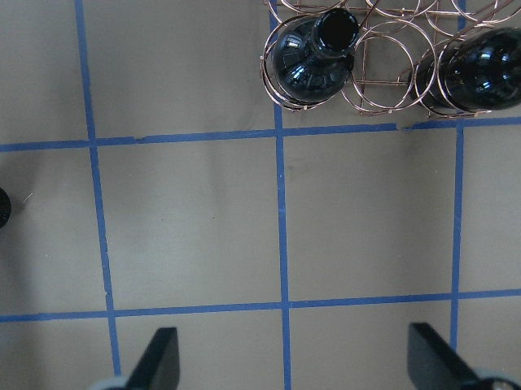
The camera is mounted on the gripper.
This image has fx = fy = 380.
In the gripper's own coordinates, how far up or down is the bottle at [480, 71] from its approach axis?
The up/down offset of the bottle at [480, 71] from the tool axis, in gripper coordinates, is 151 millimeters up.
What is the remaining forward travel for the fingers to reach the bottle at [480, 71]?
To be level with the bottle at [480, 71], the gripper must still advance 180 millimeters.
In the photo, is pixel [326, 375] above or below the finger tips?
In the photo, pixel [326, 375] is below the finger tips.
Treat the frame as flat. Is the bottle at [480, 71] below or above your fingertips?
In the frame, the bottle at [480, 71] is above the fingertips.
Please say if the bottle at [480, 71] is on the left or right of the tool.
To center on the bottle at [480, 71], the arm must translate right.
